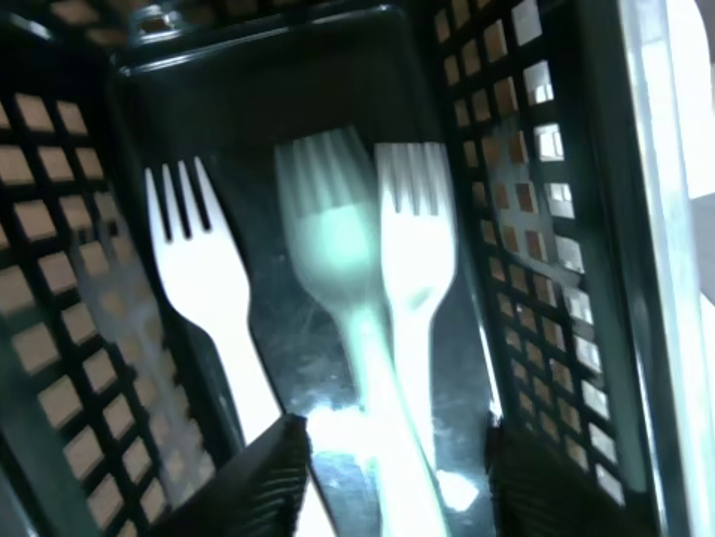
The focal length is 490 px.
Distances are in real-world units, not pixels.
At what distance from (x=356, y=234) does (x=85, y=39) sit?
3.50 inches

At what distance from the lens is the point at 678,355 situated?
0.089m

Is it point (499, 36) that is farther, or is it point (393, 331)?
point (393, 331)

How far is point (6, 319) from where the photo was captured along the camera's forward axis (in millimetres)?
97

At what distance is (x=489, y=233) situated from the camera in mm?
145

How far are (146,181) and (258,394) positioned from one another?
8.0cm

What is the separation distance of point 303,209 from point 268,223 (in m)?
0.017

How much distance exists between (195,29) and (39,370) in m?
0.100

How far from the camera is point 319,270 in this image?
0.153 m

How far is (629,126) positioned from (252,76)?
0.113m

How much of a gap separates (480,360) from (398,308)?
4.4 cm

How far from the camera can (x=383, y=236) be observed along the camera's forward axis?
0.493 feet

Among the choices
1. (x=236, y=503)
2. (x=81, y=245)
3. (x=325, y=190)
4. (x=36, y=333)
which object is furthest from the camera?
(x=325, y=190)

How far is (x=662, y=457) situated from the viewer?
96mm

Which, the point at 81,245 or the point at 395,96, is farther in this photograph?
the point at 395,96

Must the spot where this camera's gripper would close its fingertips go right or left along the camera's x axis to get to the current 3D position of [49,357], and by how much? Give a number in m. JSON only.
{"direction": "left", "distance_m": 0.070}

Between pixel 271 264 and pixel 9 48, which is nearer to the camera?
pixel 9 48

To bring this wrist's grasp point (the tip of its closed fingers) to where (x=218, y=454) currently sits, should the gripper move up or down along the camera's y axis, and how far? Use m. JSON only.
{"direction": "down", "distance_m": 0.032}

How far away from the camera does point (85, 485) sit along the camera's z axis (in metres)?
0.105

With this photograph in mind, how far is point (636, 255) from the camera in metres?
0.087

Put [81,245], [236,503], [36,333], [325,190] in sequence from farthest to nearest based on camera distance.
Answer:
[325,190]
[81,245]
[36,333]
[236,503]

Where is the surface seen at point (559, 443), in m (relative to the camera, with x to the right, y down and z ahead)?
(0.060, 0.052, 0.138)

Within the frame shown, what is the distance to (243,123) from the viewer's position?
0.156 m

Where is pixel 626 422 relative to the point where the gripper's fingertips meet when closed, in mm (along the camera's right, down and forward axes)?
(53, 0, 7)

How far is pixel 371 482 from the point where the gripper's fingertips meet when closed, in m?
0.099

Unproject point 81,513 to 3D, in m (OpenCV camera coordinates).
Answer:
(-0.056, 0.050, 0.102)

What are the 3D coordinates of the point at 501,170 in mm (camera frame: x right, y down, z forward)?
(38, -26, 126)
